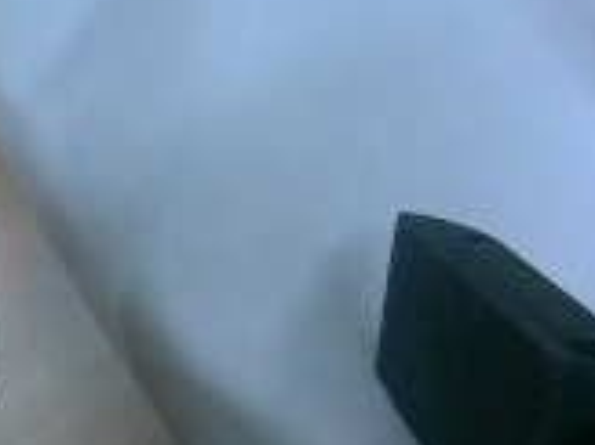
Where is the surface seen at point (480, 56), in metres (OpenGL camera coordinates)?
(0.030, 0.029, -0.146)

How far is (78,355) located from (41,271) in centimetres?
1.9

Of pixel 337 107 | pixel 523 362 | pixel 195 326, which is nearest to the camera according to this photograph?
pixel 523 362

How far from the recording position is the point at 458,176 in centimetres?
12.7

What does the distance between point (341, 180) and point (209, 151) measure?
0.078 ft

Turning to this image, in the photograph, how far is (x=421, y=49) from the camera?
14.6 centimetres

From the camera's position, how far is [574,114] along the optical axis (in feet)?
0.470

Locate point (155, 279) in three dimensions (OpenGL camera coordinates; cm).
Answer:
(-2.2, -0.9, -11.9)

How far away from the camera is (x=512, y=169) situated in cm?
14.0

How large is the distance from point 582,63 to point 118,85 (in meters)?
0.080

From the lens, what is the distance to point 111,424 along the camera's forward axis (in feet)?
0.464

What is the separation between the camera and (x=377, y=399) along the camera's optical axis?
0.344 feet

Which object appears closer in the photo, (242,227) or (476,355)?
(476,355)

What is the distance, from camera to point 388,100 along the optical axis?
0.143 m

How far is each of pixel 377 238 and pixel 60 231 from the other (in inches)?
2.49

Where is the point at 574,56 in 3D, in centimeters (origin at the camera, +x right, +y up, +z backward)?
(4.5, 2.8, -14.7)

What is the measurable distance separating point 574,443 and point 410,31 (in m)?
0.088

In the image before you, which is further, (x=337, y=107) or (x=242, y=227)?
(x=337, y=107)

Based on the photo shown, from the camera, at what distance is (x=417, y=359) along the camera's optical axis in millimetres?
96

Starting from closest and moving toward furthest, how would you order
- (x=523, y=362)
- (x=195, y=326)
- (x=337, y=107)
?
(x=523, y=362) → (x=195, y=326) → (x=337, y=107)

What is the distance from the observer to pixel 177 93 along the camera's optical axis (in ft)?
0.466

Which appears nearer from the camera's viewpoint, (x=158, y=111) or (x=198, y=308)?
(x=198, y=308)

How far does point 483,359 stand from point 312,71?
2.90 inches
